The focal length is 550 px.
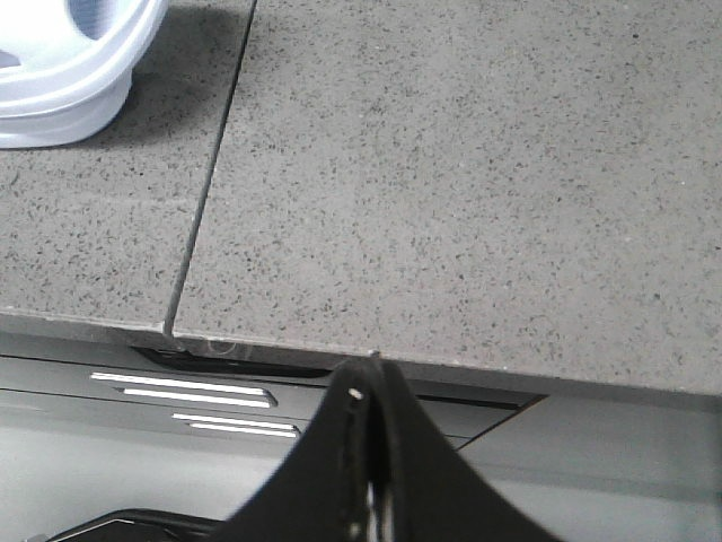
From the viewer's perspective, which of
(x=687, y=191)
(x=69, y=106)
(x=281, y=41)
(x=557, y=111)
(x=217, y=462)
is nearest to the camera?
(x=69, y=106)

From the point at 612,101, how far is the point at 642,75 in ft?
0.095

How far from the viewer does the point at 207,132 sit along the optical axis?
0.313 metres

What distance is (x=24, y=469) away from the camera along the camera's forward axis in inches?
41.14

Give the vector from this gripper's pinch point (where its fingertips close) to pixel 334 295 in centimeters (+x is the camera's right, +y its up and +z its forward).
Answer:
(-1.4, 1.4, 15.6)

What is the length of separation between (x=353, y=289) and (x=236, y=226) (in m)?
0.071

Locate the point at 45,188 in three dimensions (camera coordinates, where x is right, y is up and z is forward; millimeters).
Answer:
(-166, 37, 298)

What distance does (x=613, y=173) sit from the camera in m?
0.302

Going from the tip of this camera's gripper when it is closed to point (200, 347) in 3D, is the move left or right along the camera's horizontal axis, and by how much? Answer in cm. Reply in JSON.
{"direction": "left", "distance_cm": 8.2}

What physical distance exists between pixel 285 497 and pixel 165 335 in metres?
0.216

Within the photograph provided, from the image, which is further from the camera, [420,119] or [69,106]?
[420,119]

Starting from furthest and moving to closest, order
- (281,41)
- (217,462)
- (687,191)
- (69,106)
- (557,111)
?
1. (217,462)
2. (281,41)
3. (557,111)
4. (687,191)
5. (69,106)

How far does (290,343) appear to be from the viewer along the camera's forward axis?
0.863ft

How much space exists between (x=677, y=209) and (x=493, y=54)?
0.448 ft

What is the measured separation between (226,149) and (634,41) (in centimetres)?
25.4

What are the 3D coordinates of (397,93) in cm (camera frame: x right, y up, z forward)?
(2.3, 9.6, 32.5)

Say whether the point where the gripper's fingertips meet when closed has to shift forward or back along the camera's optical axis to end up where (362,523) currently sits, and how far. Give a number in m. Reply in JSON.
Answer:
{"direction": "back", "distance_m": 0.031}

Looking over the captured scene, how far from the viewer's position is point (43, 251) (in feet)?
0.928

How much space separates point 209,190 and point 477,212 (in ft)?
0.470

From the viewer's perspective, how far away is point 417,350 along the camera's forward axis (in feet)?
0.858

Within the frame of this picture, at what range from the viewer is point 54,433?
106.9cm

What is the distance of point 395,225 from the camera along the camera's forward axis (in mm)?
289

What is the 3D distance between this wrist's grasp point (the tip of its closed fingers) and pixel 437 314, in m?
0.157

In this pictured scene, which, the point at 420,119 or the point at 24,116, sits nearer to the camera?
the point at 24,116

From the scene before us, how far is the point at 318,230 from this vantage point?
0.288 m

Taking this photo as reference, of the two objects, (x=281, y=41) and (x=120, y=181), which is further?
(x=281, y=41)

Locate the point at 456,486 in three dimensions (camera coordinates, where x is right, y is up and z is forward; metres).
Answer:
(0.013, -0.029, 0.072)
